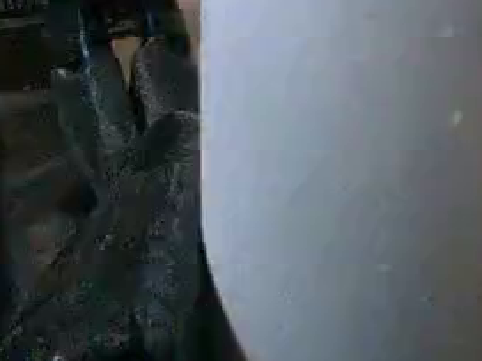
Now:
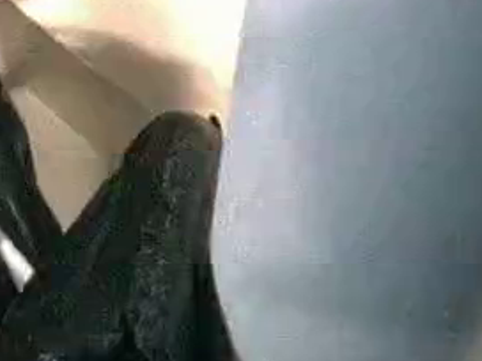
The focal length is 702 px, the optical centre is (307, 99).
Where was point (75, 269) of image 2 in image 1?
on the gripper
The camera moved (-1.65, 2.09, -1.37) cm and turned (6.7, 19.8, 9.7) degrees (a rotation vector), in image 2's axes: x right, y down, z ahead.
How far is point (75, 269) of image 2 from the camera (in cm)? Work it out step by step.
Same point in image 1: it moves with the camera, so can't triangulate
Depth by eye ≈ 6.3 cm
